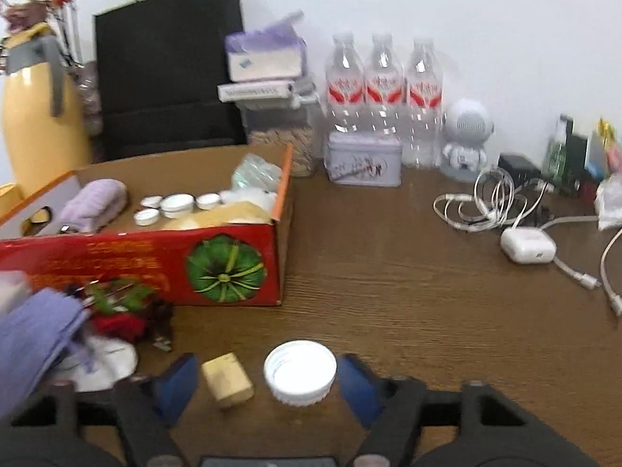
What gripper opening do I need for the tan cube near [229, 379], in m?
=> 0.024
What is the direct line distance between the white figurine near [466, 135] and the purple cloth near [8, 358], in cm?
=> 59.9
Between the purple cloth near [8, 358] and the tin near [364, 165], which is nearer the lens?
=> purple cloth
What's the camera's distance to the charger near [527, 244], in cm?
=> 27.3
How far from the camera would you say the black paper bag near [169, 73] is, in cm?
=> 45.7
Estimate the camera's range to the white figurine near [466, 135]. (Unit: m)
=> 0.442
